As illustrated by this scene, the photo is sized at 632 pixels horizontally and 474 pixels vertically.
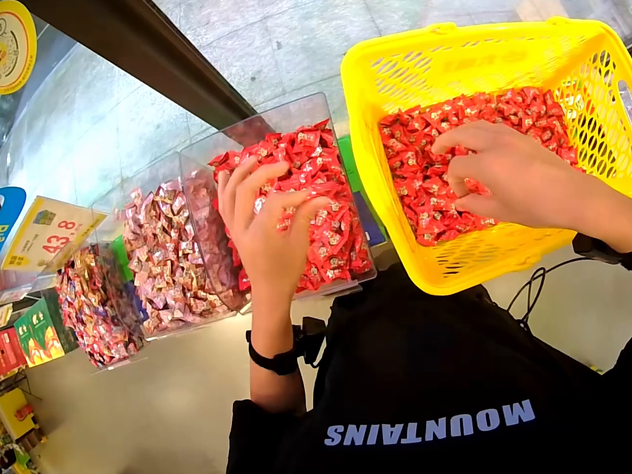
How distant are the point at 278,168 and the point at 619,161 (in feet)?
1.844

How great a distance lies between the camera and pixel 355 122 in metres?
0.303

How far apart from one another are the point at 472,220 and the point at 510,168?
265mm

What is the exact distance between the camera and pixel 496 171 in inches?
8.04

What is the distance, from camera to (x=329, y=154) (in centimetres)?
48.8

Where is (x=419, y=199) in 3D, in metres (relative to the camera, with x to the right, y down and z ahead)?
(0.170, -0.063, 0.478)

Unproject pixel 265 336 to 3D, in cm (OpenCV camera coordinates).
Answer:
(-6.2, 11.4, 33.7)

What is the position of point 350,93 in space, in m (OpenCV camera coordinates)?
(0.032, -0.154, 0.299)

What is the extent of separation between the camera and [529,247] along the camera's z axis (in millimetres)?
291

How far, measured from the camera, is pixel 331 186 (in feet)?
1.544

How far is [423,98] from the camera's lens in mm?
462

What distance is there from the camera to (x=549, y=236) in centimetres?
29.3

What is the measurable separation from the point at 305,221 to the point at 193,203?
312 millimetres

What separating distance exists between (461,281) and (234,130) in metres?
0.439

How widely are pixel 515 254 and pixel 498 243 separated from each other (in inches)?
2.21

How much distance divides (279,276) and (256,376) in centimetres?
18.6

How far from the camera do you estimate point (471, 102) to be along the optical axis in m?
0.455

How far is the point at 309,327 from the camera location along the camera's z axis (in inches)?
15.71
